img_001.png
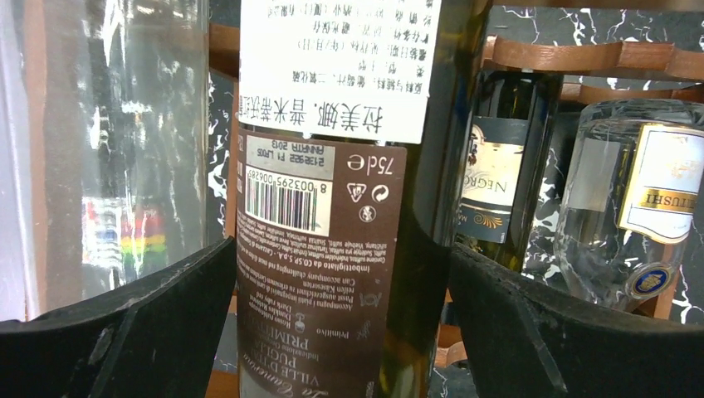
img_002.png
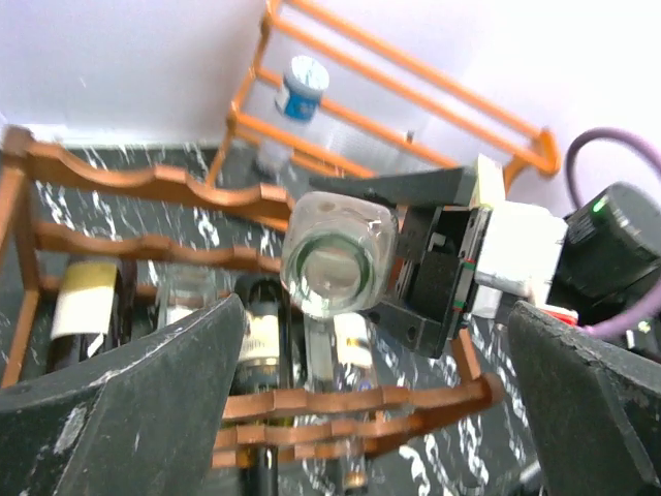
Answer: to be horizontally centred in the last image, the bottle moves right.
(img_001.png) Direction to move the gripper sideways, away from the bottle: left.
